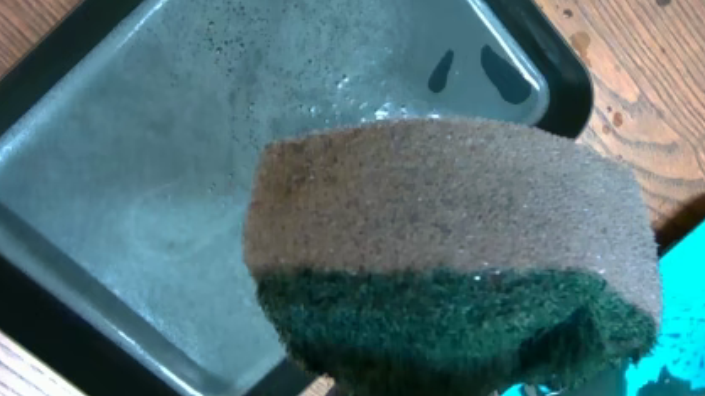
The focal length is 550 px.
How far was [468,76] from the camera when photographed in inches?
10.83

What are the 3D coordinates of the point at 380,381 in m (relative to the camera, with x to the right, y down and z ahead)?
(0.003, 0.022, 0.066)

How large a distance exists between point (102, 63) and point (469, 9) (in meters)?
0.176

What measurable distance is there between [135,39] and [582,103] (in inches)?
8.30

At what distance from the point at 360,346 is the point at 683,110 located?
0.301 m

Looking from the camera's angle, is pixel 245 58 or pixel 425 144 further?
pixel 245 58

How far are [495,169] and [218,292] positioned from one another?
24.9 centimetres

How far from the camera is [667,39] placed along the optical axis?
0.282 metres

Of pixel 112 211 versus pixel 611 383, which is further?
pixel 611 383

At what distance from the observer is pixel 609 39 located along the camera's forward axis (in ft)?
0.922

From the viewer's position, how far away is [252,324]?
0.297 metres

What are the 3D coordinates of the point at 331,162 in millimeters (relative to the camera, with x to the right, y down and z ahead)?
(-2, -4, 68)

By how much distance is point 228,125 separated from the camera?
0.274 meters

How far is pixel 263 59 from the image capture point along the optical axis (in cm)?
26.8

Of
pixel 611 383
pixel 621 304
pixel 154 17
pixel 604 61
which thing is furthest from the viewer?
pixel 611 383

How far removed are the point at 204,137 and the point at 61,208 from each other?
0.076 meters

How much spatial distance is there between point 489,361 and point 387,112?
0.726 feet

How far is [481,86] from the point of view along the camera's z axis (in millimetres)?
277

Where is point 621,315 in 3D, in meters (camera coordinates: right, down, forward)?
(0.034, 0.015, 0.066)

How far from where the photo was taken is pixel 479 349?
64 mm

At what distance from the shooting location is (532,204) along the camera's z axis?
63mm

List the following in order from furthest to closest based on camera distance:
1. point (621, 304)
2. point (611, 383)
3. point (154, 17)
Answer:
point (611, 383) → point (154, 17) → point (621, 304)
